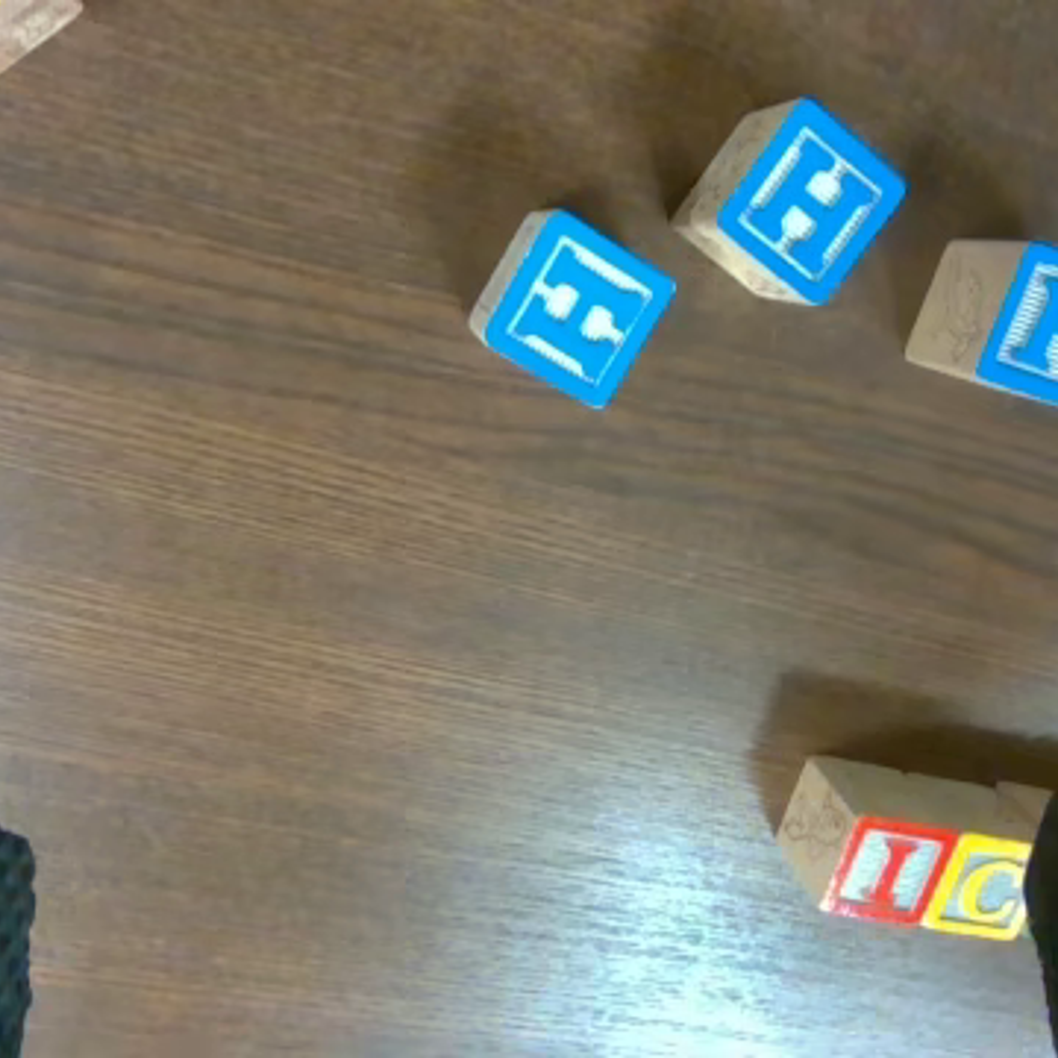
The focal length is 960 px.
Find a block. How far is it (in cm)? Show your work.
Position in the image: (574, 298)
Edges: (501, 262), (638, 348)
Size in the image = sqrt((638 - 501)**2 + (348 - 262)**2) = 162 px
Real size ~ 3.3 cm
Depth = focal length * real size / size in the image = 960 * 3.3 / 162 = 19.6 cm
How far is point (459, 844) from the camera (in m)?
0.26
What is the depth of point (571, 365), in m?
0.20
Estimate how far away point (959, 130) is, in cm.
22.2
